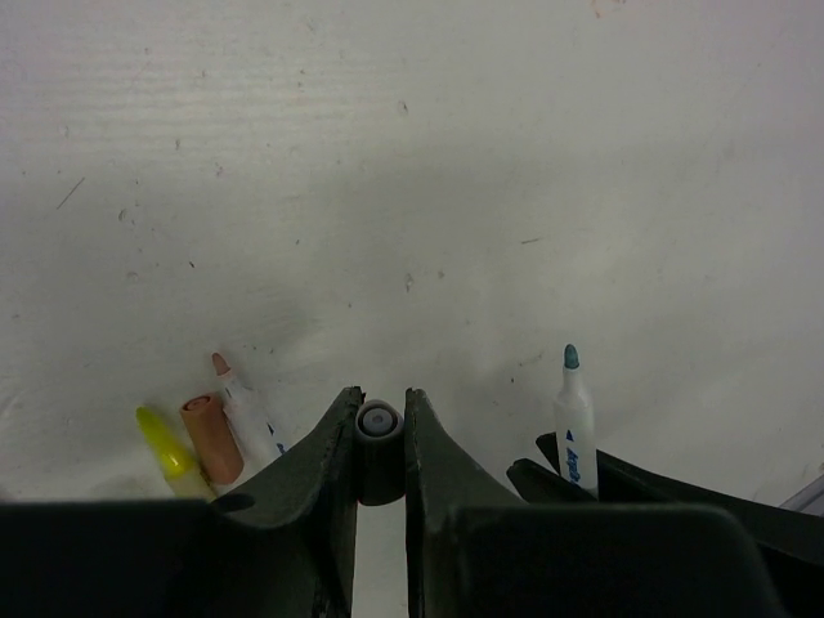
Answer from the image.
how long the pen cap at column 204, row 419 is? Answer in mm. 32 mm
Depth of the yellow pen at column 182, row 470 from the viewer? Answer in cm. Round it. 17 cm
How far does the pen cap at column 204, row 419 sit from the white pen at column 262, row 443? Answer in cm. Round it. 2 cm
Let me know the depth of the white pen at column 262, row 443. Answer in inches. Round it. 7 in
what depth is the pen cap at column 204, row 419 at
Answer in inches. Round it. 7 in
